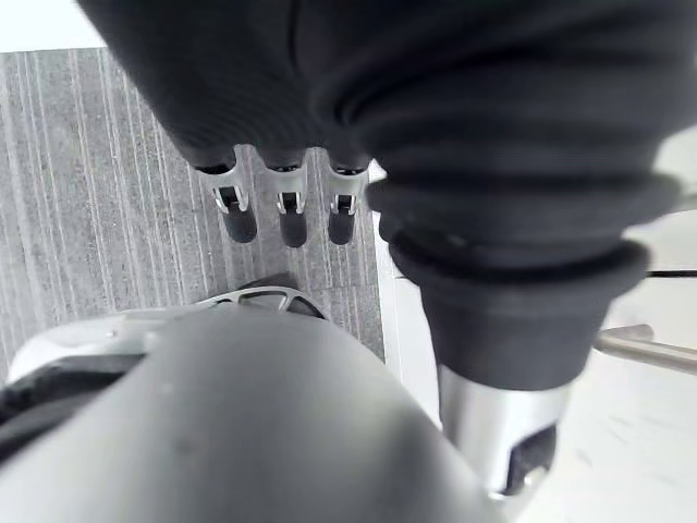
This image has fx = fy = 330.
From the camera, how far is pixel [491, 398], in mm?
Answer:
65 millimeters
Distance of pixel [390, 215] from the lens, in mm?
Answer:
63 millimeters
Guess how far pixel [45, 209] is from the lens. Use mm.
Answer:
551 millimeters
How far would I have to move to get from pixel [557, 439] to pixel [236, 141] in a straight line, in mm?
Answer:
111 millimeters
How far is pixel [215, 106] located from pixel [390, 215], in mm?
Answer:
42 millimeters
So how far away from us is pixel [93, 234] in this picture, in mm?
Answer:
568 millimeters
